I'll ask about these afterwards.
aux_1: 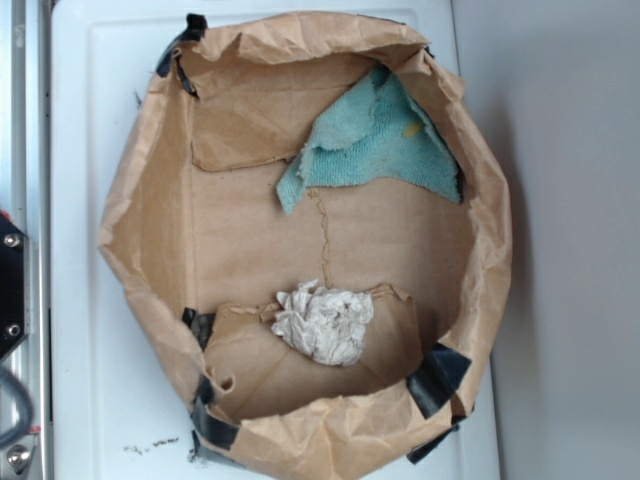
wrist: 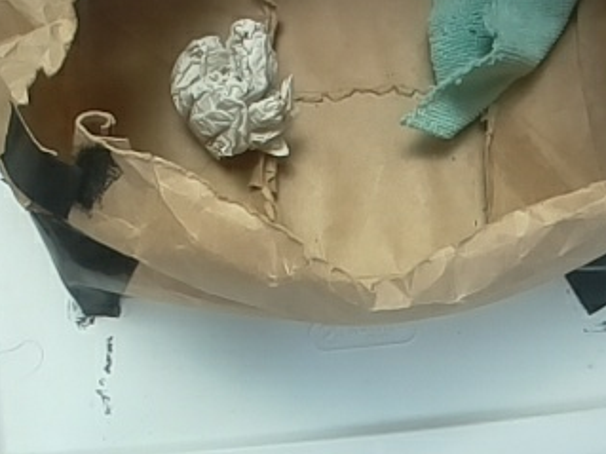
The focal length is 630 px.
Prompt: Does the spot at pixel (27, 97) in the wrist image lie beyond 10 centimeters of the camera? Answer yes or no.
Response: Yes.

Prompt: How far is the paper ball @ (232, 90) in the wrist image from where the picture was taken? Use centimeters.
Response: 27.5 centimeters or so.

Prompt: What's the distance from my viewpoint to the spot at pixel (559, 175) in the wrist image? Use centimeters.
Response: 30.7 centimeters.

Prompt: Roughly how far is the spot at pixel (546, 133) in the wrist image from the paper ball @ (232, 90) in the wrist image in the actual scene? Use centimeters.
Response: That's roughly 15.4 centimeters.

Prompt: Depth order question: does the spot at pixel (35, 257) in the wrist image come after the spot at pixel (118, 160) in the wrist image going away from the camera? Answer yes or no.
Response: Yes.

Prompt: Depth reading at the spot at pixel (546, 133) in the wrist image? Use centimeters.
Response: 31.3 centimeters, roughly.

